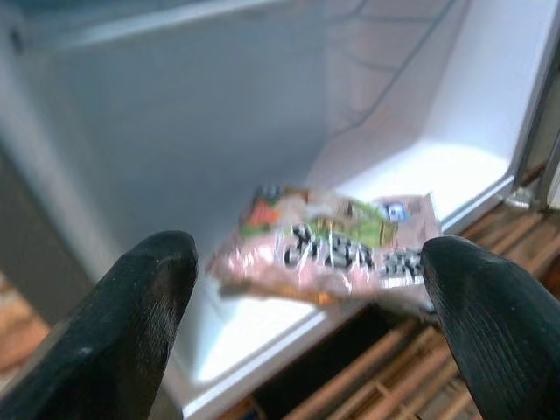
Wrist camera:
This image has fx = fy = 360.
(1) Distance of the spot at pixel (348, 230) relative to the packet located at (337, 246), in m?
Solution: 0.019 m
(2) Distance of the spot at pixel (359, 303) relative to the spot at pixel (52, 166)?
A) 0.049 m
B) 0.101 m
C) 0.209 m
Solution: C) 0.209 m
(3) Distance of the spot at pixel (241, 223) relative to the spot at pixel (20, 293)?
A) 0.174 m
B) 0.318 m
Solution: A) 0.174 m
(4) Distance of the spot at pixel (428, 243) relative to the spot at pixel (401, 77)?
A) 0.524 m
B) 0.228 m
C) 0.346 m
Solution: C) 0.346 m
(5) the depth at the spot at pixel (52, 166)?
A) 0.243 m
B) 0.494 m
C) 0.120 m
Solution: C) 0.120 m
(6) Is the spot at pixel (359, 303) nearer to the point the photo was taken from than the spot at pixel (20, 293)?
A) No
B) Yes
Solution: A) No
(7) The spot at pixel (348, 230) — depth?
A) 0.359 m
B) 0.250 m
C) 0.174 m
D) 0.121 m
Solution: B) 0.250 m
(8) Farther one, the packet located at (337, 246) or the spot at pixel (428, 243)?
A) the packet located at (337, 246)
B) the spot at pixel (428, 243)
Solution: A) the packet located at (337, 246)
